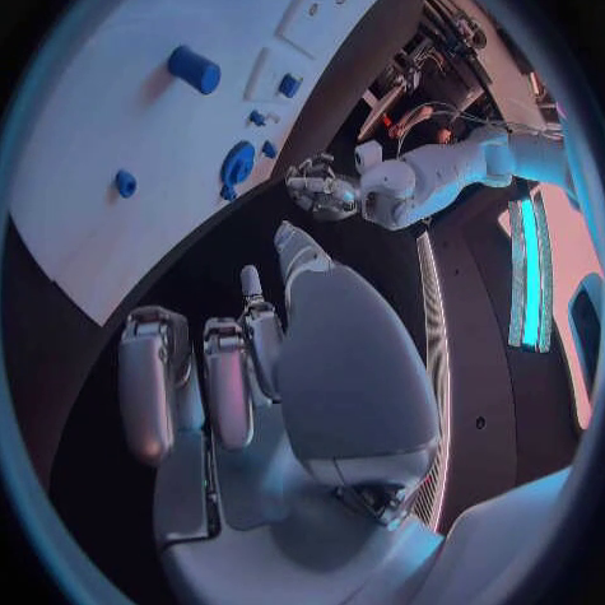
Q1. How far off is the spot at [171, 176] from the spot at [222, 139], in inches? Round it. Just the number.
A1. 3

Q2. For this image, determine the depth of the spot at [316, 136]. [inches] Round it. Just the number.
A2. 17

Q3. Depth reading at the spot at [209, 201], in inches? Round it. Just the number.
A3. 9

